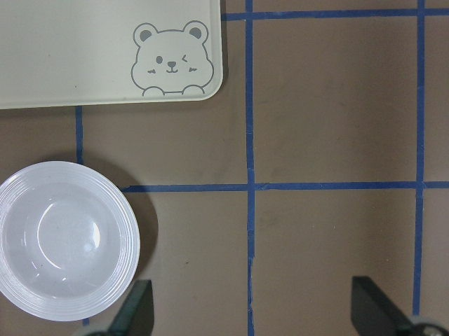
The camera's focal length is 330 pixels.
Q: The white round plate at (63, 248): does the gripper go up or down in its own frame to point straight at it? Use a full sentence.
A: To aim directly at the white round plate at (63, 248), the end effector must shift, in its own frame, down.
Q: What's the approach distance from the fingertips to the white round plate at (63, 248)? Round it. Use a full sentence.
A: In the pointing direction, the distance still to close between the jaws and the white round plate at (63, 248) is 30 cm.
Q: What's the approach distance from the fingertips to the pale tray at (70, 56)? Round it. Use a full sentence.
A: In the pointing direction, the distance still to close between the jaws and the pale tray at (70, 56) is 32 cm.
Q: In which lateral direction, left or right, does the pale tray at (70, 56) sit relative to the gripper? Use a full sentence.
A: In this image, the pale tray at (70, 56) sits on the gripper's left.
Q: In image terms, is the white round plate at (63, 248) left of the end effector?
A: Yes.
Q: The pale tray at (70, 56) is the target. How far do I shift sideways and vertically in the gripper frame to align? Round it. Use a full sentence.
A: Aligning the claw with the pale tray at (70, 56) in the gripper frame takes 23 cm to the left and 18 cm up.
